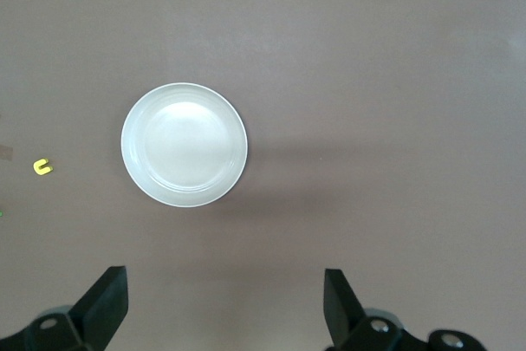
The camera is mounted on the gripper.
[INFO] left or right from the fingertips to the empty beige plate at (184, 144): left
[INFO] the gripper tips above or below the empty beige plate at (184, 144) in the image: below
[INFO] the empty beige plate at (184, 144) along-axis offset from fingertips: 15.3 in
